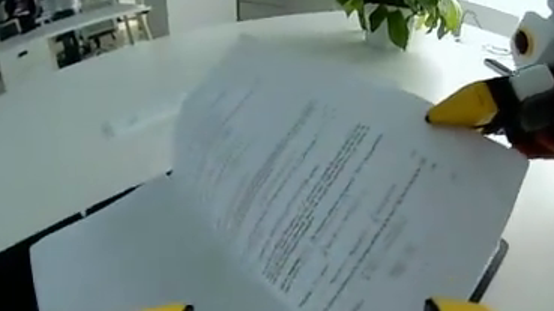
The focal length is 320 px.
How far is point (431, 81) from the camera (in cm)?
62.4
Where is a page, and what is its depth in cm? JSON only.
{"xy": [361, 209], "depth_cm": 20.9}
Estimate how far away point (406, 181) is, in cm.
20.2
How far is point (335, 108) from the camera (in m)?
0.245
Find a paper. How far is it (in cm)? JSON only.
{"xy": [308, 220], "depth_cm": 22.3}
